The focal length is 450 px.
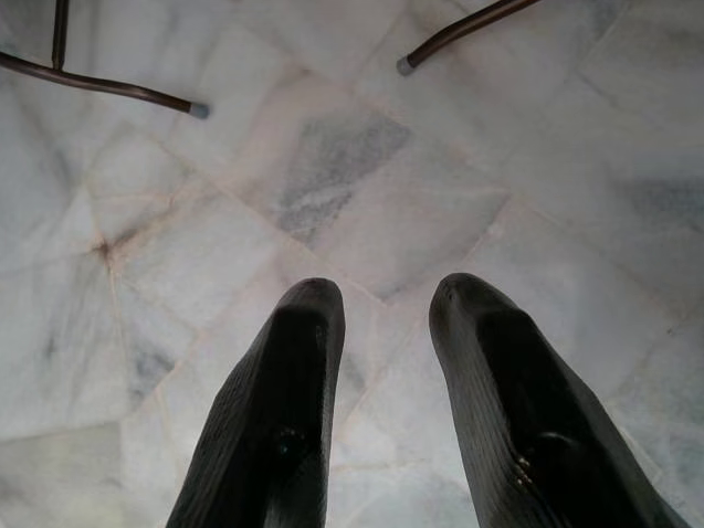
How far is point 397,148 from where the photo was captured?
731 mm

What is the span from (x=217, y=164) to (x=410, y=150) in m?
0.354

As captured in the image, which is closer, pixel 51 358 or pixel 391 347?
pixel 391 347

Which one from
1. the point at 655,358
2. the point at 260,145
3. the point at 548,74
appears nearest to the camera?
the point at 655,358

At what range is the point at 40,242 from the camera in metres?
0.892

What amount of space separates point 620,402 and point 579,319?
123mm

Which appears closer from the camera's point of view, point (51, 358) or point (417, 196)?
point (417, 196)

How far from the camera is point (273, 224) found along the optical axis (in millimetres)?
774

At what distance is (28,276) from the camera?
0.894 m

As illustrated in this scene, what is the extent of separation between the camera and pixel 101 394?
2.733 feet

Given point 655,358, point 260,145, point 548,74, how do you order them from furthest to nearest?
point 260,145
point 548,74
point 655,358

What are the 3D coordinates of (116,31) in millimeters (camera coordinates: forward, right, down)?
(896, -470, -465)

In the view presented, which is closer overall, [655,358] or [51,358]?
[655,358]

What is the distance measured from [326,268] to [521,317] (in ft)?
2.148

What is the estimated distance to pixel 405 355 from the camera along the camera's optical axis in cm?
69.2

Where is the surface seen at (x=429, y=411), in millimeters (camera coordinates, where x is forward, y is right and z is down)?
(676, 116, 222)

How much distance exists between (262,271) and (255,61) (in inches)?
15.57

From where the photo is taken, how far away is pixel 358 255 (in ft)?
2.378

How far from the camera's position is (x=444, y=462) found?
0.665m

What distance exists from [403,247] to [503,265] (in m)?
0.151

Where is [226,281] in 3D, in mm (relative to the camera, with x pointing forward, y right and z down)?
(787, -220, 30)

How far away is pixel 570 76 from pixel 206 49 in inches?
25.66

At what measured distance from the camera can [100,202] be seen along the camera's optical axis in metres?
0.866
